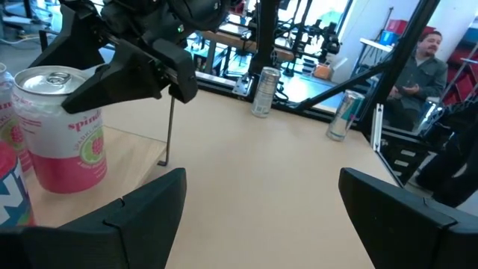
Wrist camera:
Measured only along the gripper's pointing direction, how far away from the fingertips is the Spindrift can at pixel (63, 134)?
roughly 4.3 inches
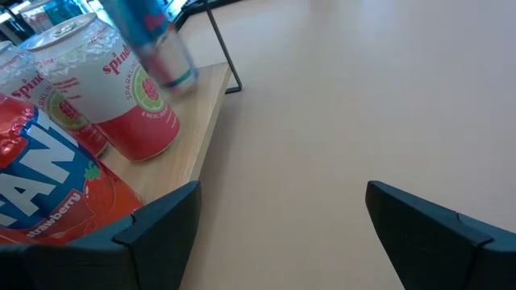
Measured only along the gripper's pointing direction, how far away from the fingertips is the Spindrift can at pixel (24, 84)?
roughly 5.0 inches
